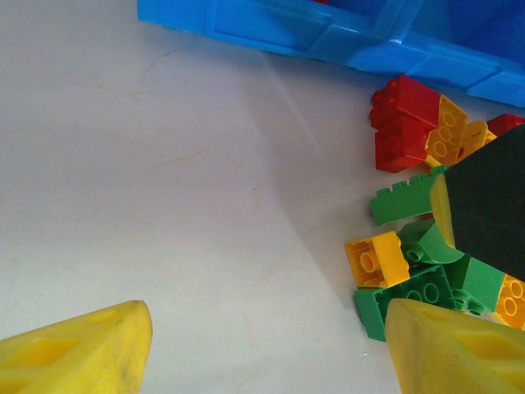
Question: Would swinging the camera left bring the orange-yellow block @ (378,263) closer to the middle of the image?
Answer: no

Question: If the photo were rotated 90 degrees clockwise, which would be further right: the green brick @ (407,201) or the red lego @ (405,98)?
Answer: the red lego

